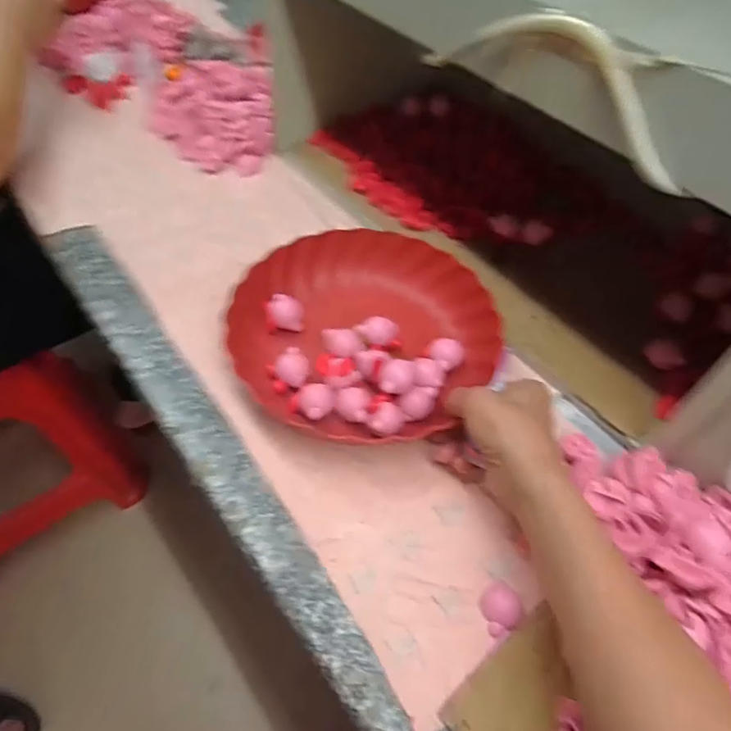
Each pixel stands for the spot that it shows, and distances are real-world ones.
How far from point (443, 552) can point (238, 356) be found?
0.24 m

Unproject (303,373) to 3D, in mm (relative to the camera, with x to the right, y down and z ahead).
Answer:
(-55, 7, 465)

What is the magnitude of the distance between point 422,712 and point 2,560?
111.0 centimetres

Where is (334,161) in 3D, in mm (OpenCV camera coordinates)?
(-40, -265, 681)

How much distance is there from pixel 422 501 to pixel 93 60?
2.790 feet

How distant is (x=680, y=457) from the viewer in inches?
16.46

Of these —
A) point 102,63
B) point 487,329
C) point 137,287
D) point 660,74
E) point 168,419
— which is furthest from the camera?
point 102,63

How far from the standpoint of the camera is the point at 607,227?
626 mm

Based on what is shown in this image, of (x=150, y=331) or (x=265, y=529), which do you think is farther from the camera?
(x=150, y=331)

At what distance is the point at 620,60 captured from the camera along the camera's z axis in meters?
0.31

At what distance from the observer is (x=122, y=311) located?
527 mm

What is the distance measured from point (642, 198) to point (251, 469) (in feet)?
1.69

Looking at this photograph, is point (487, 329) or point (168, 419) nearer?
point (168, 419)

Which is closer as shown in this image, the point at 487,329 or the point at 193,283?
the point at 487,329

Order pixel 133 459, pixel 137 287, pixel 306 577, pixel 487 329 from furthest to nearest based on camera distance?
1. pixel 133 459
2. pixel 137 287
3. pixel 487 329
4. pixel 306 577

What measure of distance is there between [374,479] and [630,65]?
1.081 ft

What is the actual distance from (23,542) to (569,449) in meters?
1.15

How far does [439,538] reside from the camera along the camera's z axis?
0.41 metres

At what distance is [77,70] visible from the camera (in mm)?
805

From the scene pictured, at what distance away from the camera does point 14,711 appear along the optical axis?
928 millimetres

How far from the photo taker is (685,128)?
306mm

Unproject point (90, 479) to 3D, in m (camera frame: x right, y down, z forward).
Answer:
(-0.612, 0.254, 1.168)

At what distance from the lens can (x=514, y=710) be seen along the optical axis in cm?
33.5
